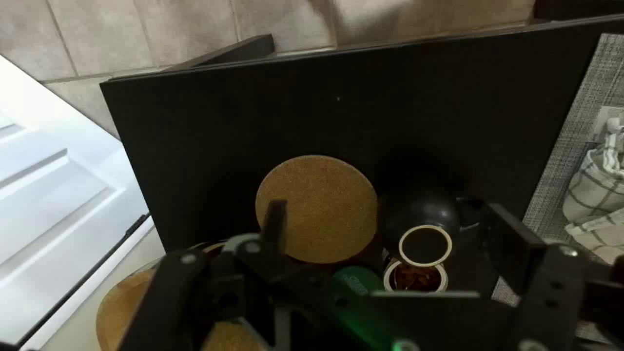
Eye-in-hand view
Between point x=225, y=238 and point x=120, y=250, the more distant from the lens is point x=120, y=250.
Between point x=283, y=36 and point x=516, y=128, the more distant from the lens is point x=283, y=36.
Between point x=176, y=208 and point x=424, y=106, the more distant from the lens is point x=176, y=208.
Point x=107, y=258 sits 104.8 centimeters from the camera.
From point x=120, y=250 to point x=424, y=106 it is 101.7 centimeters.
